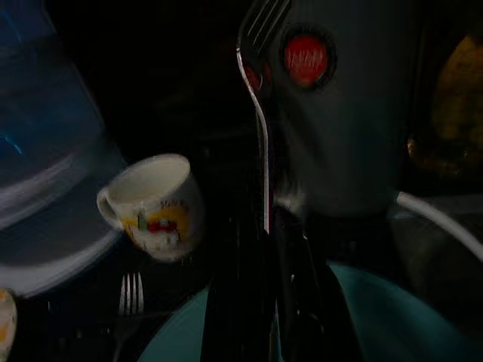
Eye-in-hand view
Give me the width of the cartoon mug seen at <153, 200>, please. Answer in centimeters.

About 8.2cm.

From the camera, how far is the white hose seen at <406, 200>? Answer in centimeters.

About 30.6cm.

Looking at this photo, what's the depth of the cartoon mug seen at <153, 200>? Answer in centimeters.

About 26.6cm.

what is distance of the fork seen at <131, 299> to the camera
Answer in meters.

About 0.281m.

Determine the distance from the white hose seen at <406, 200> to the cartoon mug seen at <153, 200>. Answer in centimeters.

About 24.3cm.

